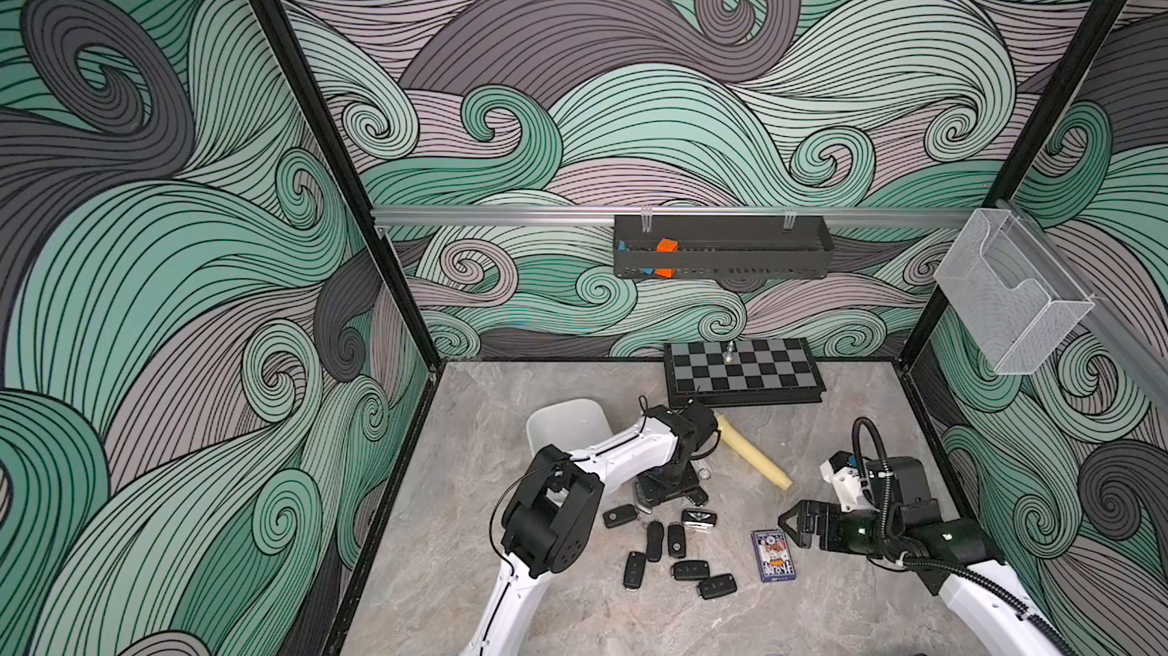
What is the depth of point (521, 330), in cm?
124.4
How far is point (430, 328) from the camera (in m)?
1.204
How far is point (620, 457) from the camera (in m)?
0.634
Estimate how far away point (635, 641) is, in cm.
82.0
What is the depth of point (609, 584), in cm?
88.0
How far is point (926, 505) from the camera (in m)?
0.596
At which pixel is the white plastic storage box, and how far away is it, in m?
(580, 422), 1.080 m
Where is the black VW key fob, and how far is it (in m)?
(626, 513), 0.959 m
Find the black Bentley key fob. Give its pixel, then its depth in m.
(691, 517), 0.952 m
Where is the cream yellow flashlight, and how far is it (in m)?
(728, 431), 1.057 m
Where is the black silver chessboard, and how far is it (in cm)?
(713, 372), 116.5 cm
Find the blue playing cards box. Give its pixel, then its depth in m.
(771, 546), 0.903 m
